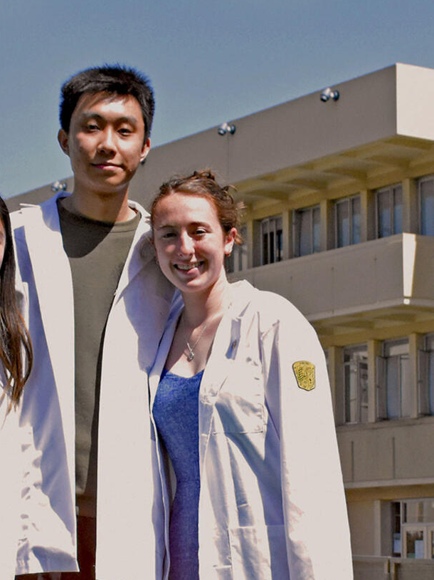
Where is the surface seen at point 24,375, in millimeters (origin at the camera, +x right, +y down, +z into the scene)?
(-693, 309, 6208)

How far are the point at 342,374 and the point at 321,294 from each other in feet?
7.63

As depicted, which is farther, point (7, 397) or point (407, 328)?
point (407, 328)

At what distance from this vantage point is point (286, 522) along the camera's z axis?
588cm

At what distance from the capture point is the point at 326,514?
5928 mm

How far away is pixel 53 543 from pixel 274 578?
2.73 ft

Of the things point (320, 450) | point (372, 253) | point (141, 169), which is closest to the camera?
point (320, 450)

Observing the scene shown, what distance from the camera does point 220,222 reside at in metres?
6.33

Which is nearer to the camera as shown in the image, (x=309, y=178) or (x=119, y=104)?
(x=119, y=104)

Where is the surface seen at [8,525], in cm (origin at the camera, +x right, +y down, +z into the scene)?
(-72, 82, 601)

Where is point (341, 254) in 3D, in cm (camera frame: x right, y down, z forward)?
(276, -78, 3844)

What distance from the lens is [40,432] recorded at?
6266 mm

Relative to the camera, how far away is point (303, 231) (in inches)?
1654

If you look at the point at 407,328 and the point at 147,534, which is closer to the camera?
the point at 147,534

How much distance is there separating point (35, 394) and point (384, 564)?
8824 millimetres

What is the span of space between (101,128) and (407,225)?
31.9m

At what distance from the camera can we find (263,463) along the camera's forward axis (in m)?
5.98

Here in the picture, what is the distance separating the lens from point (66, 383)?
628 cm

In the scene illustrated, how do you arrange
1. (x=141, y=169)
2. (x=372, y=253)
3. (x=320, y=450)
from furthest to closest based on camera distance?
1. (x=141, y=169)
2. (x=372, y=253)
3. (x=320, y=450)

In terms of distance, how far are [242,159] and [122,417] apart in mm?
34574

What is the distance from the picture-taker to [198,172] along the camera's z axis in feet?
21.2

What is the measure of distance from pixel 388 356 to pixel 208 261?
33.2m

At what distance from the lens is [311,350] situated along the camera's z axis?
6080 mm
